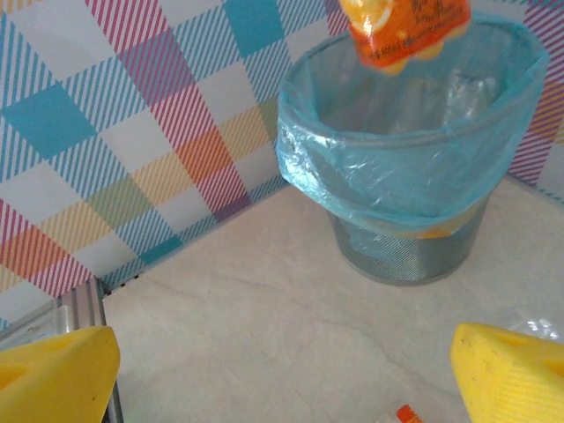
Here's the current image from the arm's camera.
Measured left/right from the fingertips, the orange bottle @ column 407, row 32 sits 6.7 cm right.
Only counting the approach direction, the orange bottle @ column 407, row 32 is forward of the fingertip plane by 14.0 cm.
